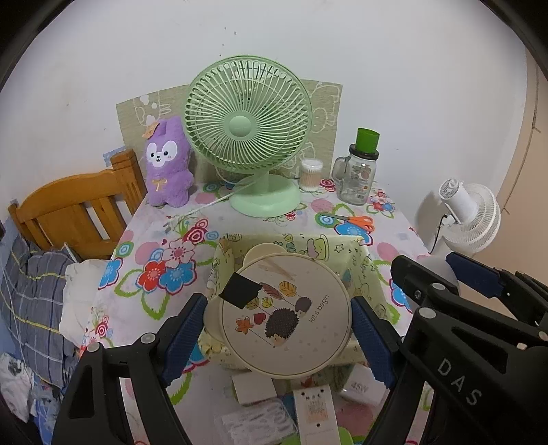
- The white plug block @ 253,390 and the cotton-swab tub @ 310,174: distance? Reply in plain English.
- The white plug block @ 253,390 and the cotton-swab tub @ 310,174 are 465 mm apart.
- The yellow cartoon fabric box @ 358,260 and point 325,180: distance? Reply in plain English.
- The yellow cartoon fabric box @ 358,260 and point 325,180 are 375 mm apart.
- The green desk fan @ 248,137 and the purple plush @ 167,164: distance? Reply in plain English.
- The green desk fan @ 248,137 and the purple plush @ 167,164 are 243 mm apart.
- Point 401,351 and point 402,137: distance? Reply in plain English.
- Point 401,351 and point 402,137 are 674 mm apart.
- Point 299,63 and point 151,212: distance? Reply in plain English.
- Point 299,63 and point 151,212 are 519 mm apart.
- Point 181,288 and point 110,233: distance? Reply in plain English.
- Point 181,288 and point 110,233 are 543 mm apart.
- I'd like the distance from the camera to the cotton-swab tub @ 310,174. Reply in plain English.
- The cotton-swab tub @ 310,174 is at a depth of 500 mm.
